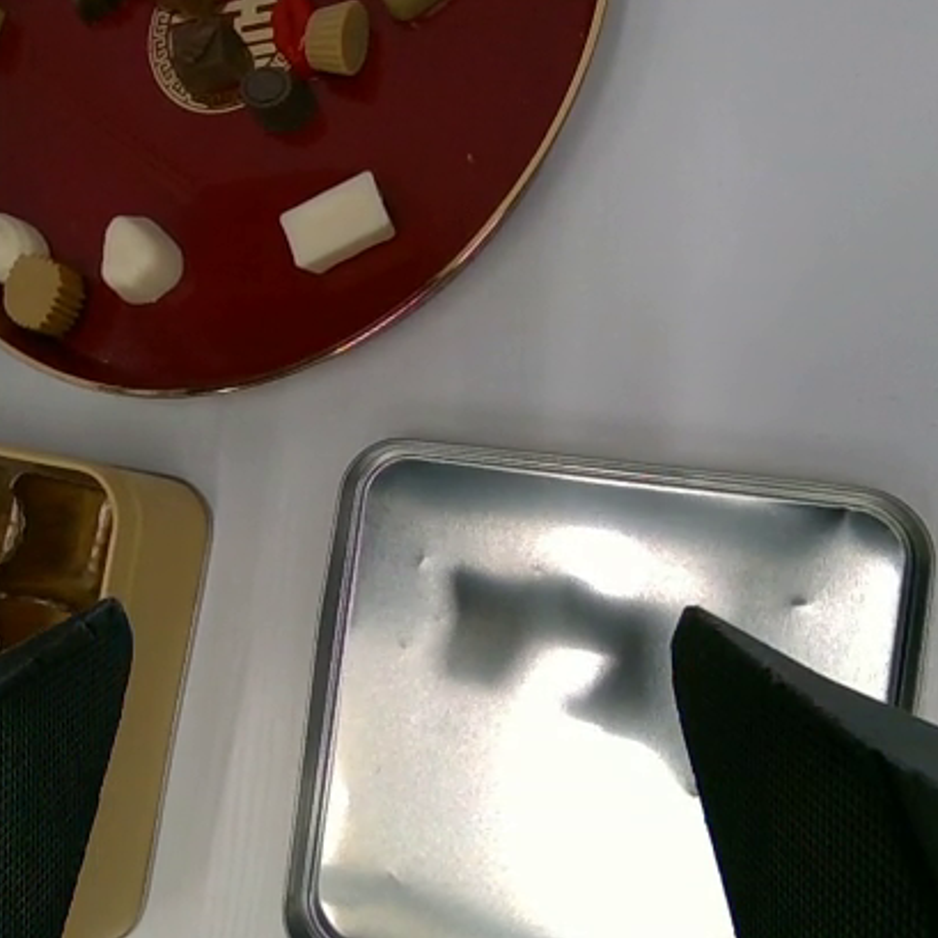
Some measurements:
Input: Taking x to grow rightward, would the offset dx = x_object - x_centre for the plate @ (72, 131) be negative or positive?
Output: negative
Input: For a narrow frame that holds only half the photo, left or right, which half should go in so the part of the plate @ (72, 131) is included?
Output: left
